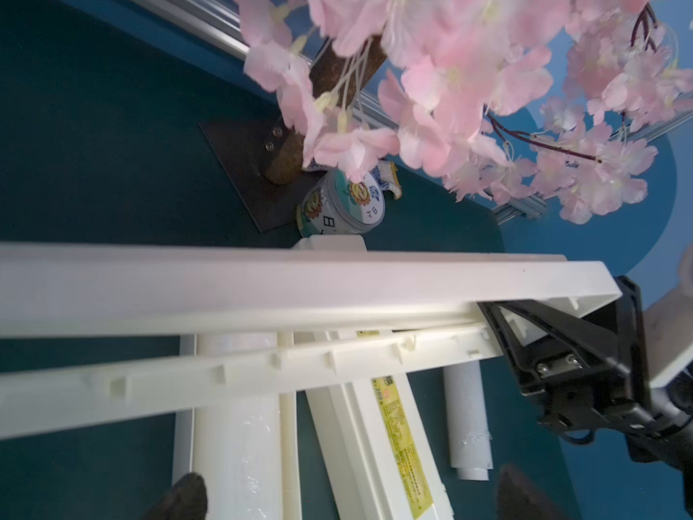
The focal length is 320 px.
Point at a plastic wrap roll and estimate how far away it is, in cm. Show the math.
Position in the image: (467, 421)
Endpoints: (447, 423), (486, 419)
Size in the image = √((486 - 447)² + (423 - 419)²) = 39 px
Real size ≈ 5.1 cm
Depth = focal length · real size / size in the image = 320 · 5.1 / 39 = 41.8 cm
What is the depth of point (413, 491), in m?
0.29
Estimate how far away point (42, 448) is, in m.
0.23
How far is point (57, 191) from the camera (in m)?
0.27
